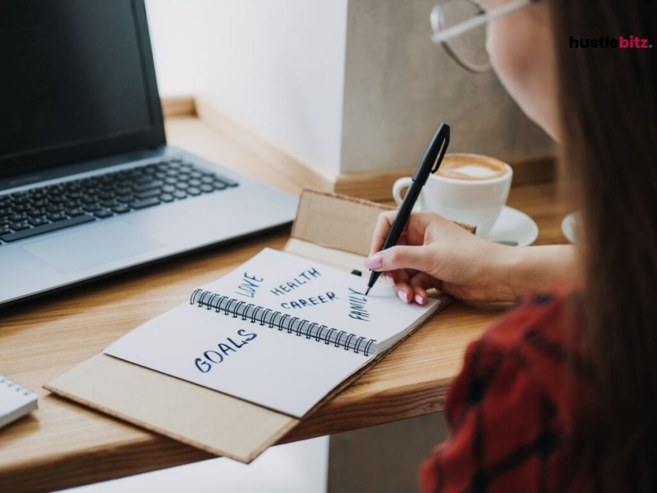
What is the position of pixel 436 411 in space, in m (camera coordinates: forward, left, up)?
(0.58, -0.09, -0.14)

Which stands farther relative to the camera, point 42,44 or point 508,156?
point 508,156

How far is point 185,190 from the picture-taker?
2.90 feet

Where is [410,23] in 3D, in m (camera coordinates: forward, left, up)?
(0.91, -0.11, 0.29)

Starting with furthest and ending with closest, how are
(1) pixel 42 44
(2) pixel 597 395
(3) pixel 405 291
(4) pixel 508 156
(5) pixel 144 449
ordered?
(4) pixel 508 156, (1) pixel 42 44, (3) pixel 405 291, (5) pixel 144 449, (2) pixel 597 395

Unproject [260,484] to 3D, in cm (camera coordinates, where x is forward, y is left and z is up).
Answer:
(120, 12, -42)

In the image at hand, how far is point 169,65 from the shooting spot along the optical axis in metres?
1.35

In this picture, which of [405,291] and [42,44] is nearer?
[405,291]

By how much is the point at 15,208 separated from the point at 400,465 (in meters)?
0.70

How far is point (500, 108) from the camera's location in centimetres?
103

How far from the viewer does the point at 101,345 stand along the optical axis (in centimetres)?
61

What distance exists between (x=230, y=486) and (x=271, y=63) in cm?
71

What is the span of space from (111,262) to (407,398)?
344 mm

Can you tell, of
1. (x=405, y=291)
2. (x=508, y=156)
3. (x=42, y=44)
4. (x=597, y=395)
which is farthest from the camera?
(x=508, y=156)

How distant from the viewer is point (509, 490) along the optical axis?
369 mm

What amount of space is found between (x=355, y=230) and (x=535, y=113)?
310mm

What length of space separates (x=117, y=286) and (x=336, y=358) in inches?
10.5

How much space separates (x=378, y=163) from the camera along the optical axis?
979 millimetres

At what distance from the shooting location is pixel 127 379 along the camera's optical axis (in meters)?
0.55

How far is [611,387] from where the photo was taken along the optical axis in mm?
345

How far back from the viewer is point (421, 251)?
0.67 metres

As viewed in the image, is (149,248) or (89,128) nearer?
(149,248)

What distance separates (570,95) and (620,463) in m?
0.19
